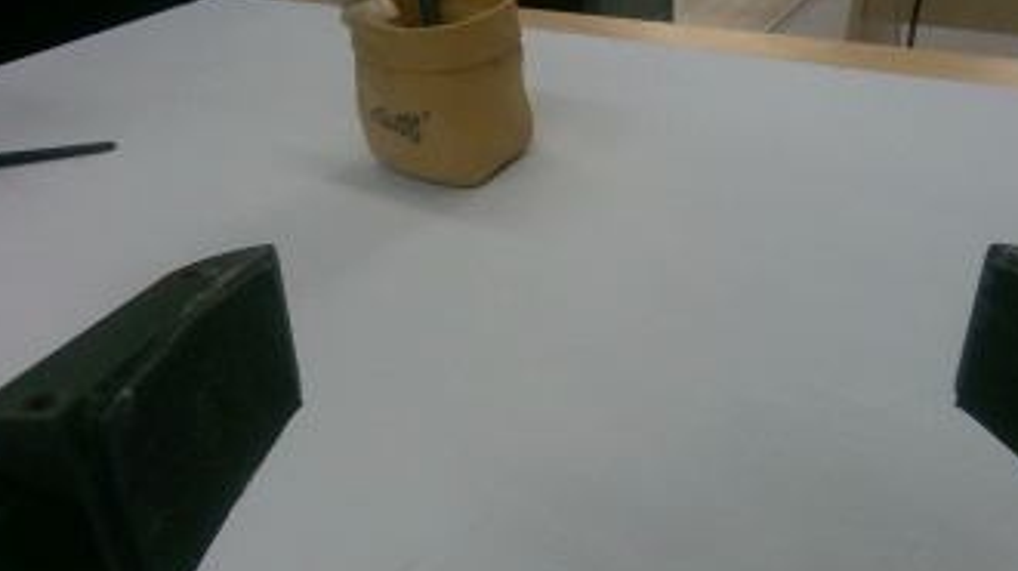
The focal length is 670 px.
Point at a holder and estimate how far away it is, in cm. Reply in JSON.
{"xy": [442, 84], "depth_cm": 29.0}
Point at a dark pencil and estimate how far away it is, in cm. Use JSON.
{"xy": [20, 155], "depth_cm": 38.4}
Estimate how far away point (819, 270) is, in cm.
25.1
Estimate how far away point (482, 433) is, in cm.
20.4
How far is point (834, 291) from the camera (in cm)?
24.1
